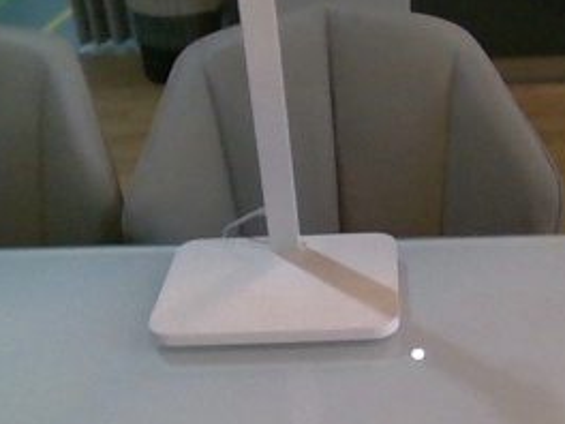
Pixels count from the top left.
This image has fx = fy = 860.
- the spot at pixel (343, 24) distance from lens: 103.3 cm
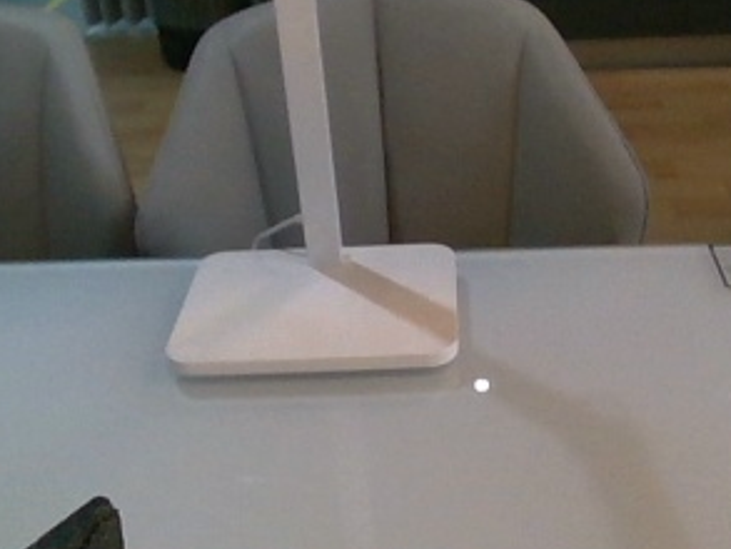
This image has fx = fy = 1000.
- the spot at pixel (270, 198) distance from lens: 103.7 cm
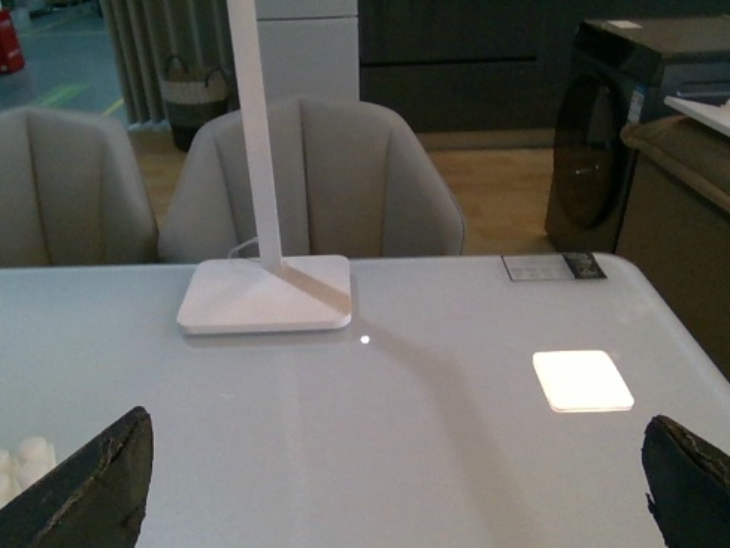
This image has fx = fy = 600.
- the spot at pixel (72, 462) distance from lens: 8.1 cm
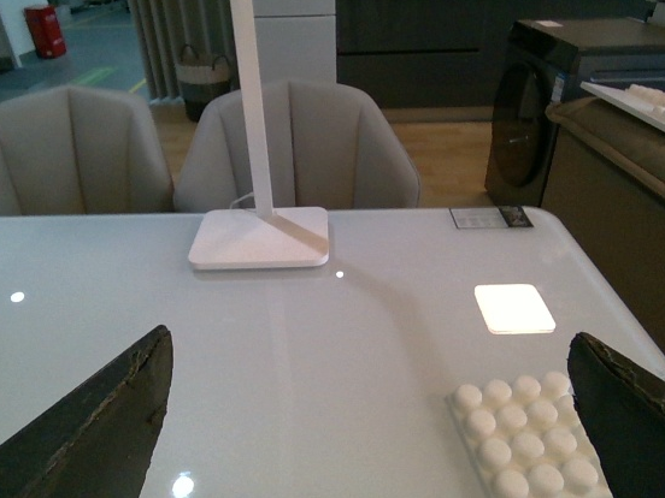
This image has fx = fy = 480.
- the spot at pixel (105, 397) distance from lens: 7.6 cm
